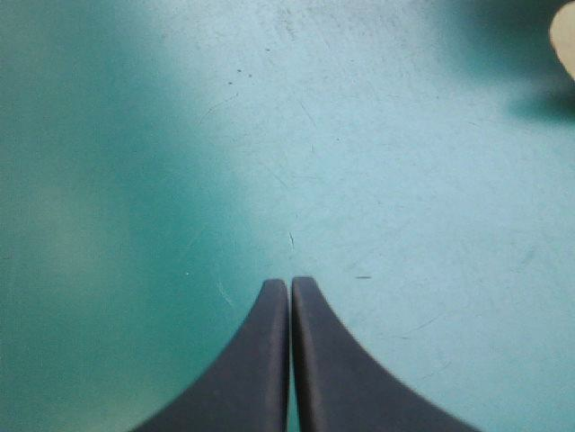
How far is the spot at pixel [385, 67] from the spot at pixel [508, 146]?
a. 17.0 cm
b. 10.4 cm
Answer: b. 10.4 cm
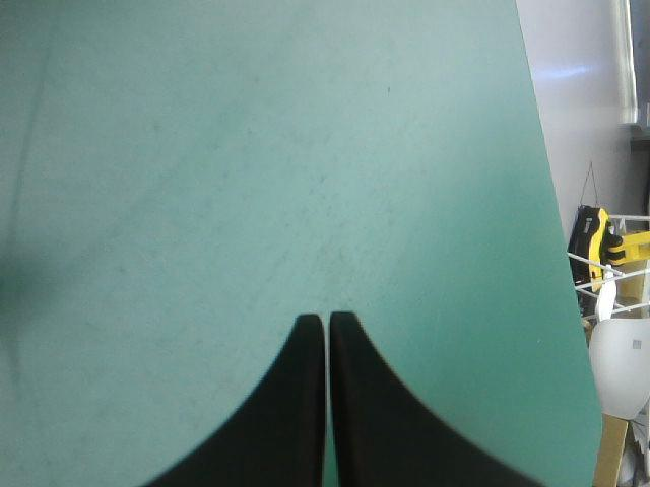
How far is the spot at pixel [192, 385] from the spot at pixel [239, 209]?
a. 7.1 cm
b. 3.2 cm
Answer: a. 7.1 cm
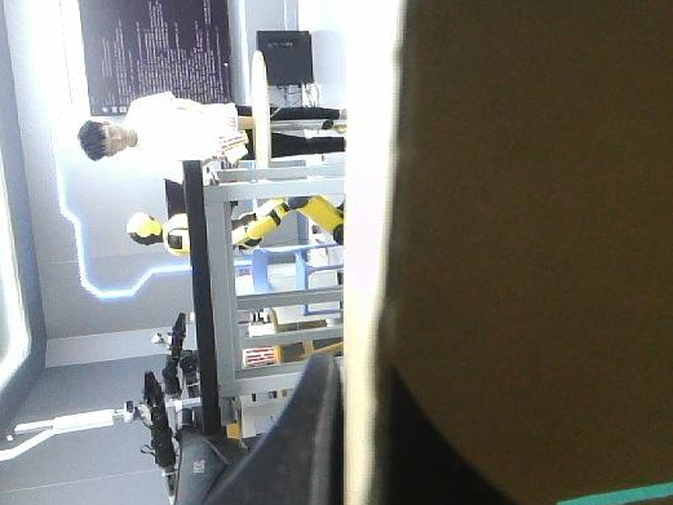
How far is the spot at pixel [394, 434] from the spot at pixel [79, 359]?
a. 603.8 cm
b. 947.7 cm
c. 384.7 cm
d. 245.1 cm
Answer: a. 603.8 cm
